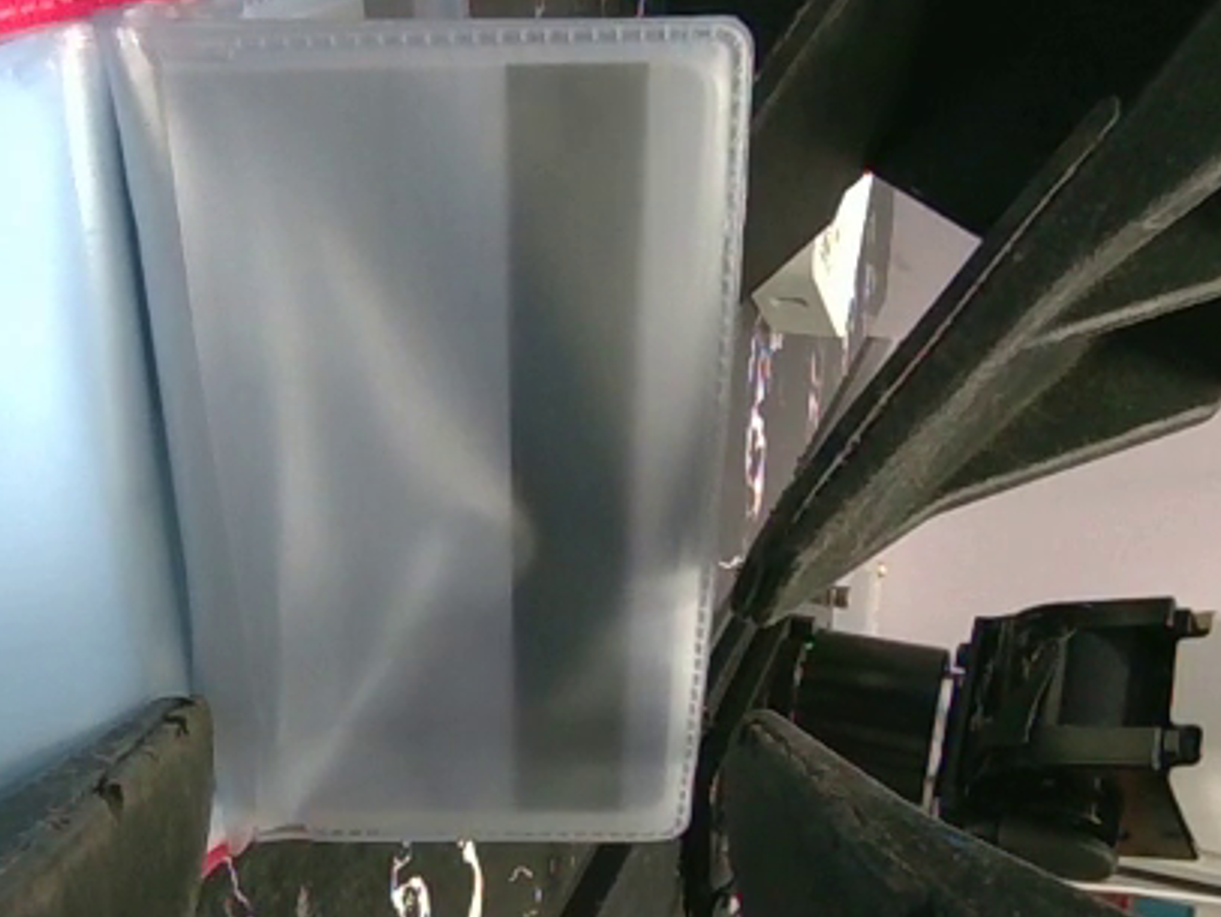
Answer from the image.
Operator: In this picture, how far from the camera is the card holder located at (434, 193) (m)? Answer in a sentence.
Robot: The card holder located at (434, 193) is at a depth of 0.123 meters.
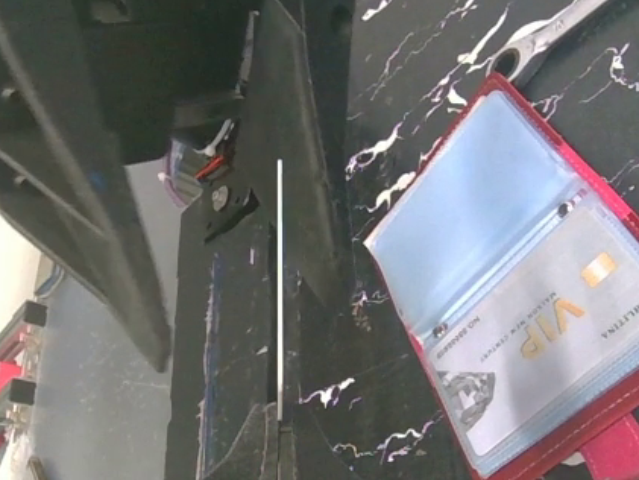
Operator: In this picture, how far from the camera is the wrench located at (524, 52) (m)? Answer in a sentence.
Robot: The wrench located at (524, 52) is at a depth of 0.284 meters.
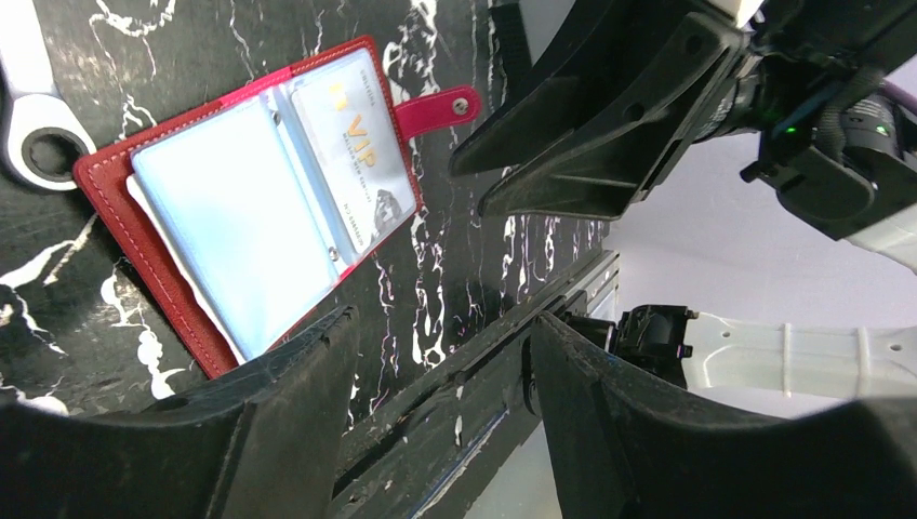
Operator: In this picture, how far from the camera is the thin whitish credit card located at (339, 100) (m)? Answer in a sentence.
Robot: The thin whitish credit card located at (339, 100) is at a depth of 0.224 meters.
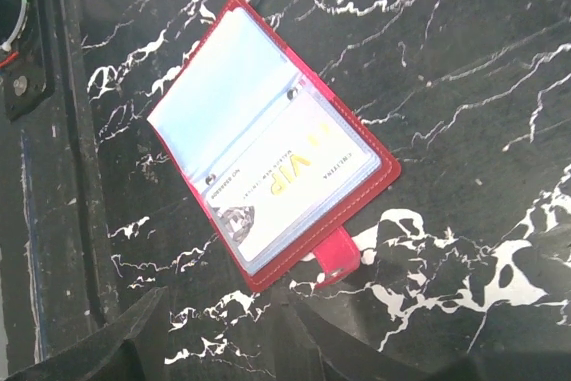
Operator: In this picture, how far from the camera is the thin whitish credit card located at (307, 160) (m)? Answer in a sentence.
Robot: The thin whitish credit card located at (307, 160) is at a depth of 0.232 meters.
